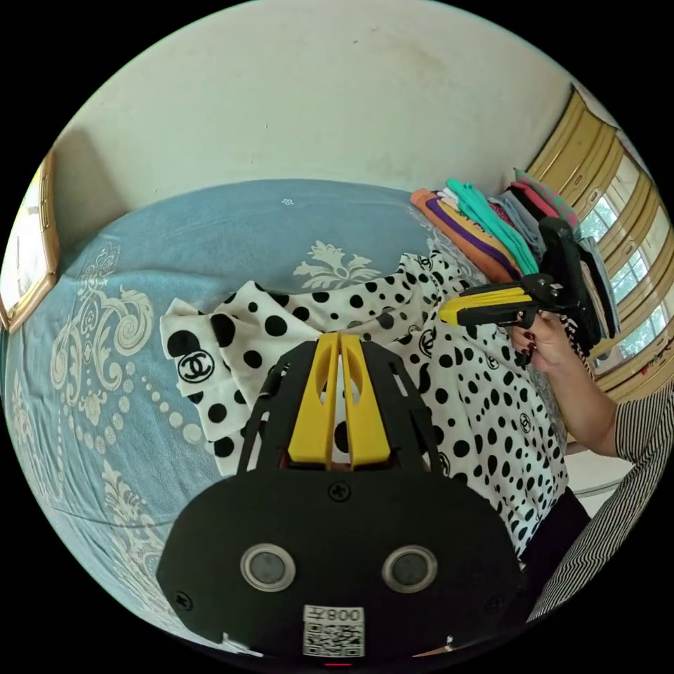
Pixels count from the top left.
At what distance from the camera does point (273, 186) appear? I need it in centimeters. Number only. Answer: 43.3
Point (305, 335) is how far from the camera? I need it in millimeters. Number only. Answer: 266
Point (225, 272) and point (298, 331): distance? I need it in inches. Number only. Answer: 6.7
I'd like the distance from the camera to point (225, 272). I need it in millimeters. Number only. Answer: 283
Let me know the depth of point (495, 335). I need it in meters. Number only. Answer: 0.411
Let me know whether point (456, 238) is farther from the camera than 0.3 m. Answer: yep
